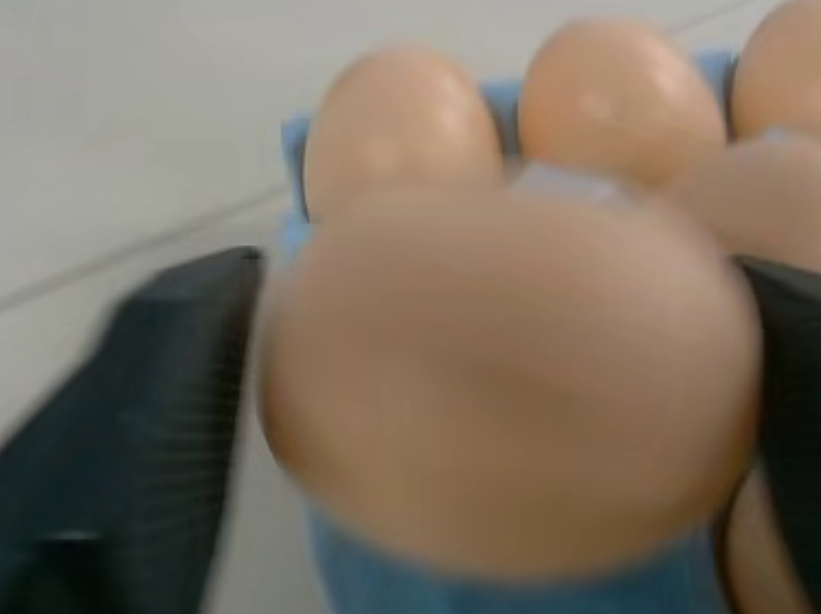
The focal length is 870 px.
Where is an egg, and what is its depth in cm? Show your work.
Position in the image: (620, 104)
Edge pixels: (524, 76), (723, 124)
Span in pixels = √((723 − 524)² + (124 − 76)²) = 205 px
True span ≈ 3.9 cm
Depth = focal length × true span ÷ span in pixels = 870 × 3.9 ÷ 205 = 16.6 cm
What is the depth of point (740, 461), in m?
0.084
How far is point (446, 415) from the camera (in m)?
0.078
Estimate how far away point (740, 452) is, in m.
0.084
